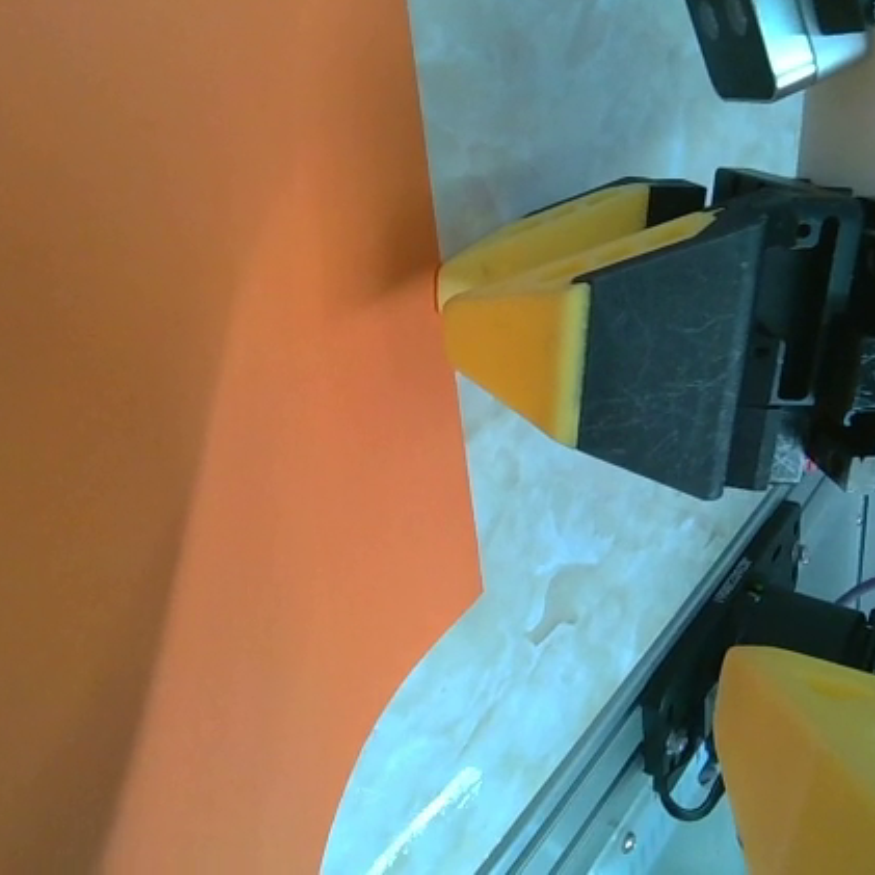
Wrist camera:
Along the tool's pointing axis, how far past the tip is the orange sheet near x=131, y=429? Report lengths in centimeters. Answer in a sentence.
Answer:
The along-axis distance from the fingertips to the orange sheet works out to 6.9 cm.
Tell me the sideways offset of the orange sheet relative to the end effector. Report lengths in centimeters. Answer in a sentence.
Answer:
I need to move sideways to line up with the orange sheet, and the move is 6.3 cm to the left.
